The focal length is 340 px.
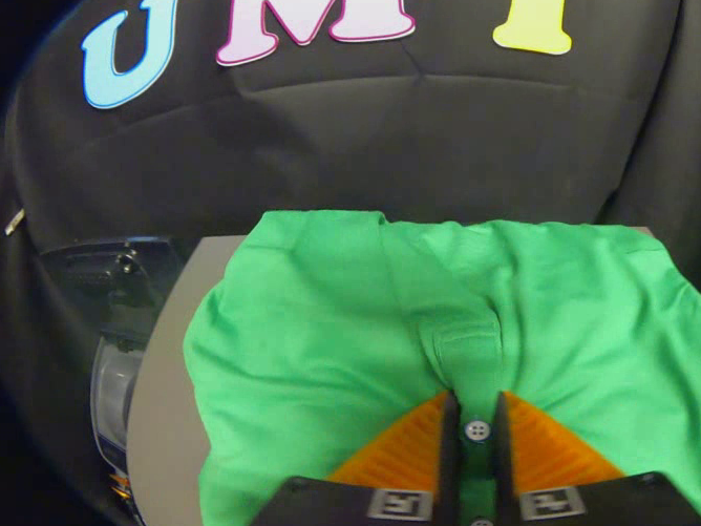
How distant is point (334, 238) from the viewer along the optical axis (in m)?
0.217

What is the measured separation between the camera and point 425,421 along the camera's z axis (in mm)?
113

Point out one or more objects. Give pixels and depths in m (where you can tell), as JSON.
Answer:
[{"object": "green button-up shirt", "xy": [300, 362], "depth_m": 0.161}, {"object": "pale grey tabletop", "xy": [160, 436]}]

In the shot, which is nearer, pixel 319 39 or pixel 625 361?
pixel 625 361

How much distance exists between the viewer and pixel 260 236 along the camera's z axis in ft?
0.764

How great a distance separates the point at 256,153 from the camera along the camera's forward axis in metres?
0.666

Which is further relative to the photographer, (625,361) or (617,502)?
(625,361)

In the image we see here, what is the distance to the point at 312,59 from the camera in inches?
20.74

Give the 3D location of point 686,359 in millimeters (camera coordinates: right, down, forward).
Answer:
(171, 64, 109)

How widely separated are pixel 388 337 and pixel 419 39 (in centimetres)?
60.5

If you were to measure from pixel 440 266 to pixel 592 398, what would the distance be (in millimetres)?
115

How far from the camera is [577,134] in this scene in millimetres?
588

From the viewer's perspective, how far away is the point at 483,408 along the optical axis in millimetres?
124

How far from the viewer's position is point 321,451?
0.412ft

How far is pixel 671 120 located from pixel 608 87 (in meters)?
0.174

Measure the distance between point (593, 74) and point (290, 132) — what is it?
0.637 meters

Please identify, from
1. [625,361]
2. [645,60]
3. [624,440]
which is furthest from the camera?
[645,60]

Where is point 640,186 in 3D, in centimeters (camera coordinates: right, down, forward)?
(68.1, -22.6, 59.2)
